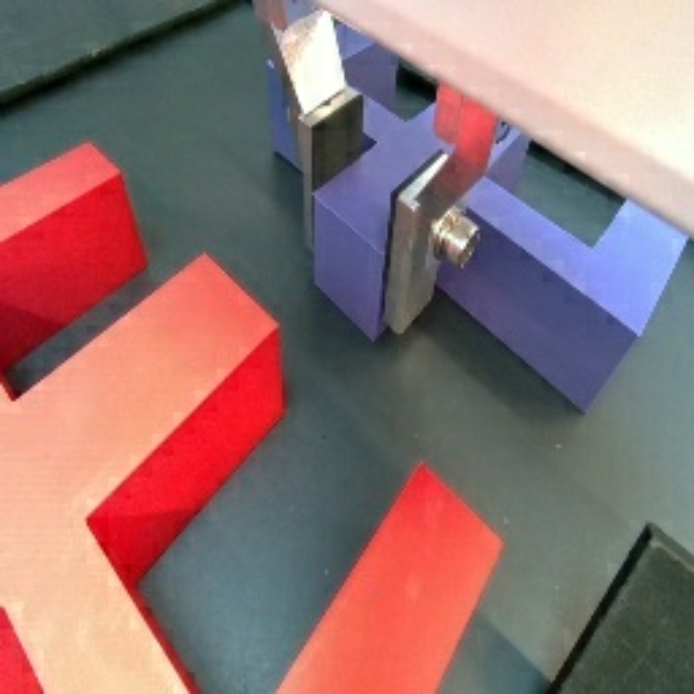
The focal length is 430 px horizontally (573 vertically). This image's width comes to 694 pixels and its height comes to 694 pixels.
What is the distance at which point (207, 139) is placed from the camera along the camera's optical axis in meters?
0.202

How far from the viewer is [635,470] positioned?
127 millimetres

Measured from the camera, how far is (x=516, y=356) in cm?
14.7

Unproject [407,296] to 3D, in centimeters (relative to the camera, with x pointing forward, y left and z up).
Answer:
(14.1, -2.3, 1.3)

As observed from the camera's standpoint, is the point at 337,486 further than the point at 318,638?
Yes

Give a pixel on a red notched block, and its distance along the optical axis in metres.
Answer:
(136, 464), 0.087 metres

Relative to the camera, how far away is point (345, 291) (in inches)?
5.99

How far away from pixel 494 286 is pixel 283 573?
0.332 ft

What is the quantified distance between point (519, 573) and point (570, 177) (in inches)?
6.13

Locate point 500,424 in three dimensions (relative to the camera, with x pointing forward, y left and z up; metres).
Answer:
(0.133, -0.051, -0.018)

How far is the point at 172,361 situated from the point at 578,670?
99 mm

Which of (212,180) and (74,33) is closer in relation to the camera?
(212,180)

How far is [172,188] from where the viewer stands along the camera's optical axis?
18.2cm

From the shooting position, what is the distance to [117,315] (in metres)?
0.146

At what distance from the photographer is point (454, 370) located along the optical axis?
14.2 cm

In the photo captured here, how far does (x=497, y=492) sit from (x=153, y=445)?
92mm

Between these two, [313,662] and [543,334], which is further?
[543,334]

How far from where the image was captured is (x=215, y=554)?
10.9cm
